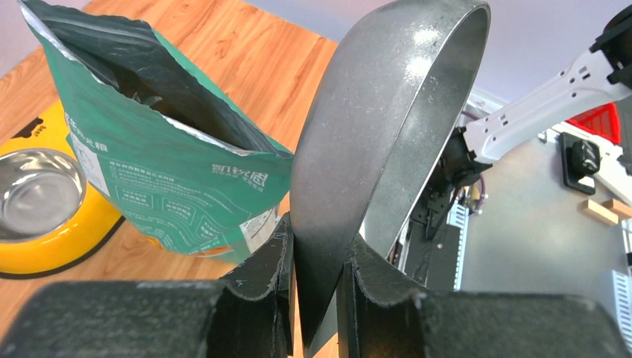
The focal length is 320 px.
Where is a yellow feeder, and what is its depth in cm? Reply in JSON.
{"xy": [59, 221], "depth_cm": 45.1}
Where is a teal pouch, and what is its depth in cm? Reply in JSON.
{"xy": [182, 163], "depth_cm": 22.5}
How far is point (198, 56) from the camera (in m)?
0.655
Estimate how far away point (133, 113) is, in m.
0.183
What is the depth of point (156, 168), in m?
0.242
